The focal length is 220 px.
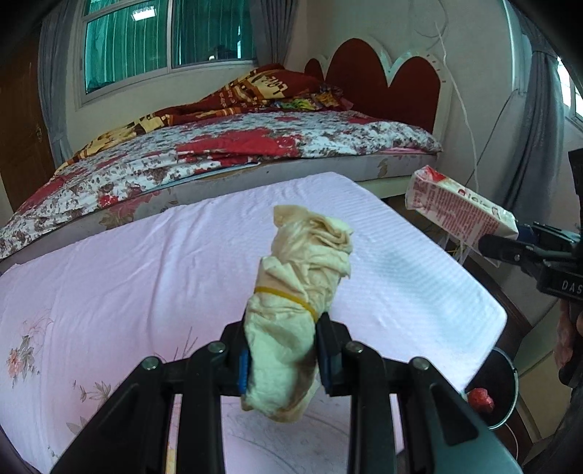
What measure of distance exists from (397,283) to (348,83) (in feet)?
4.93

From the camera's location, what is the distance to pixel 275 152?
1.782 feet

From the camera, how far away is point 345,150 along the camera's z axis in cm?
61.9

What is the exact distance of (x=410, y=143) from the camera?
747 mm

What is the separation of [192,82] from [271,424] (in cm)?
205.7

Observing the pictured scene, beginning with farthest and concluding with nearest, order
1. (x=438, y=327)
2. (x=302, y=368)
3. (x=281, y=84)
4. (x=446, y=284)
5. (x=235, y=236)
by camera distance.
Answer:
(x=281, y=84), (x=235, y=236), (x=446, y=284), (x=438, y=327), (x=302, y=368)

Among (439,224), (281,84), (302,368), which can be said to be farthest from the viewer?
(281,84)

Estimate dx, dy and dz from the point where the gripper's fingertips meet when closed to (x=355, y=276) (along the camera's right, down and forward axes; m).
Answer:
(0.101, 0.004, 0.172)

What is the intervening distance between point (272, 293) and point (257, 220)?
1.059 ft

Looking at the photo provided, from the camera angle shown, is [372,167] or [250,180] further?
[372,167]

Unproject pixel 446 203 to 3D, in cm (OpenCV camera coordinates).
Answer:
(13.2, -3.7, 14.4)

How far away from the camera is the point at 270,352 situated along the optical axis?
8.3 cm

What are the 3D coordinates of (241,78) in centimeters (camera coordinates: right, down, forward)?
(-32.5, -130.1, 132.1)

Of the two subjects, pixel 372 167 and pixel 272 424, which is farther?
pixel 372 167

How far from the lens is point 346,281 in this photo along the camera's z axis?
11.64 inches

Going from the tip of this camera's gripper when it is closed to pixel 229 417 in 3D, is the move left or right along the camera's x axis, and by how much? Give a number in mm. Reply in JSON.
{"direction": "left", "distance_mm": 52}

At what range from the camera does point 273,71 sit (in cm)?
122.4

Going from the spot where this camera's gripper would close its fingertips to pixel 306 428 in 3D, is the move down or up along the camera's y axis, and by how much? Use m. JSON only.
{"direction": "down", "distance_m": 0.133}

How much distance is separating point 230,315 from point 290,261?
7.29 inches

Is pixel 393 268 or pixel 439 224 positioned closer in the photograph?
pixel 439 224

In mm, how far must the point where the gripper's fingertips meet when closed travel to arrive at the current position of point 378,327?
168

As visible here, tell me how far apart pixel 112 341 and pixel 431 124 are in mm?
1338

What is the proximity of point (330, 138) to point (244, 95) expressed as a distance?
0.91 meters

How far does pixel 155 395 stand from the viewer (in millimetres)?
49

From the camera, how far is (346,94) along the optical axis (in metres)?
1.24

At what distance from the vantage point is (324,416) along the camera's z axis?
0.17 metres

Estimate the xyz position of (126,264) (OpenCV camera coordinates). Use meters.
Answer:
(-0.272, 0.028, 0.316)
